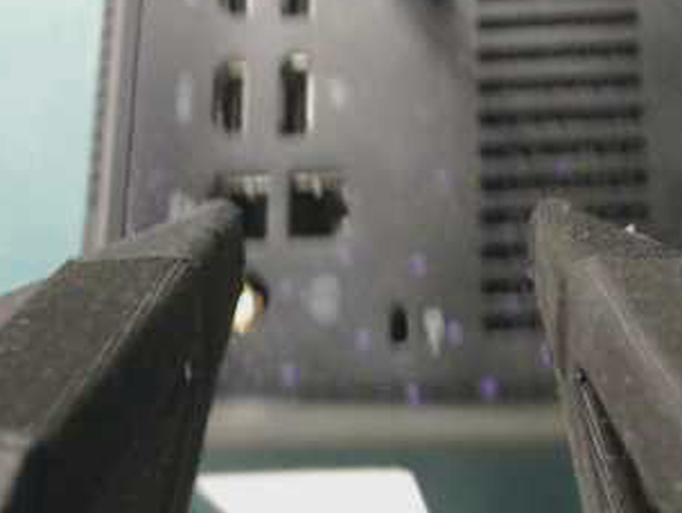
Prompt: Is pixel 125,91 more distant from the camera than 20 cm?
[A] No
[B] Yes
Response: B

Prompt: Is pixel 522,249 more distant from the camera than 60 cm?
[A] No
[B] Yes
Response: A

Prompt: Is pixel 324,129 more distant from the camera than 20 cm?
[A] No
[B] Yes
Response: B

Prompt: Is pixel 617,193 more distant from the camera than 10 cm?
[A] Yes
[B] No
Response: A

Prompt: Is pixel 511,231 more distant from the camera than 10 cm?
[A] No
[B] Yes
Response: B

